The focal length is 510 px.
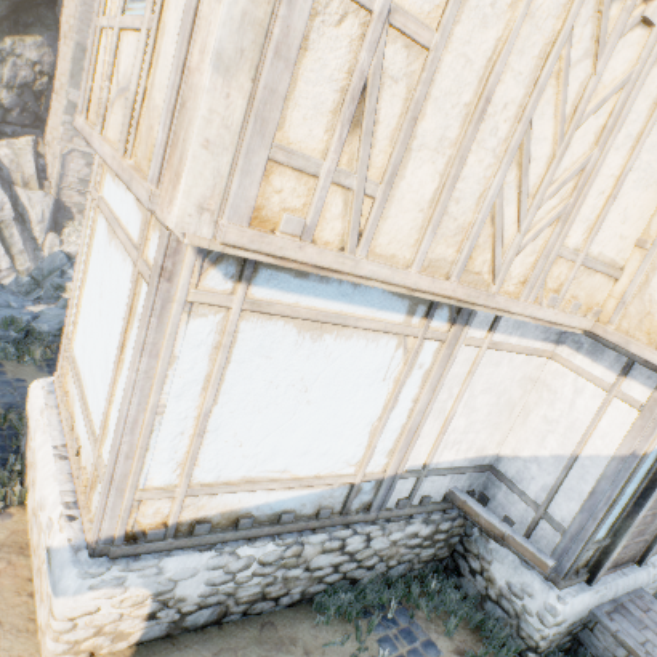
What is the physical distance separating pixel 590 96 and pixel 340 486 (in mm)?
4285

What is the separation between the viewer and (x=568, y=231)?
4.54 metres

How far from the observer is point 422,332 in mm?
5050

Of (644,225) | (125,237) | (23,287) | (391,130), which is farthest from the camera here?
(23,287)

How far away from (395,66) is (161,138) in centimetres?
144

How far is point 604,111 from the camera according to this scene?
13.7 ft

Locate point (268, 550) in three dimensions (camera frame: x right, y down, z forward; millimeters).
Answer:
(-601, 2284, 5134)

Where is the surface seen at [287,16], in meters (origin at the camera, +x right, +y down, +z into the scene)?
(-0.19, -1.55, 2.73)

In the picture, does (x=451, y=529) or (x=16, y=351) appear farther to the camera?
(x=16, y=351)

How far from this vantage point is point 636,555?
22.8ft

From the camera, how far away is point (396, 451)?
5.70 meters

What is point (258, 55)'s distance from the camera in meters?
2.81

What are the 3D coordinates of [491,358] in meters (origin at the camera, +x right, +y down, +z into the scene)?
(1.91, 0.36, 5.86)

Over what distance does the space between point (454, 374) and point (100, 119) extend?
4194mm

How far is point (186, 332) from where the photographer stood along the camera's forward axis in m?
3.89

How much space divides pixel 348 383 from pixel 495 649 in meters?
3.93

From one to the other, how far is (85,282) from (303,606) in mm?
4389

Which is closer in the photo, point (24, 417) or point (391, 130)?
point (391, 130)

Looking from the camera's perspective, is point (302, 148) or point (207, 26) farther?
point (302, 148)

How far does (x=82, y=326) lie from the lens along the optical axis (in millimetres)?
5734

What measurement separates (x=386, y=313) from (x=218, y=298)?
1631 millimetres

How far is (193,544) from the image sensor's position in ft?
15.6

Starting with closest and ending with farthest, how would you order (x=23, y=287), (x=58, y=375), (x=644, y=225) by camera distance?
(x=644, y=225)
(x=58, y=375)
(x=23, y=287)
